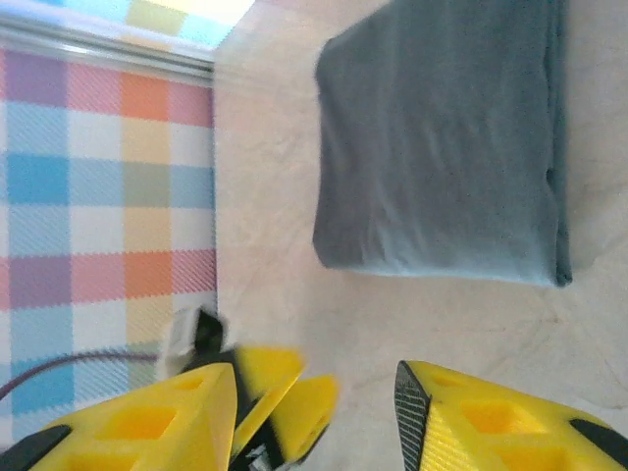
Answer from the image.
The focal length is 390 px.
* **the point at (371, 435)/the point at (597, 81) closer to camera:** the point at (597, 81)
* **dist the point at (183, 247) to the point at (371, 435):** 54.3 cm
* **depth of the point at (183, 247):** 78.8 cm
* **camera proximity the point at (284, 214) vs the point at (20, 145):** the point at (284, 214)
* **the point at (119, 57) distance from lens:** 71.9 cm
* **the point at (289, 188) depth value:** 51.6 cm
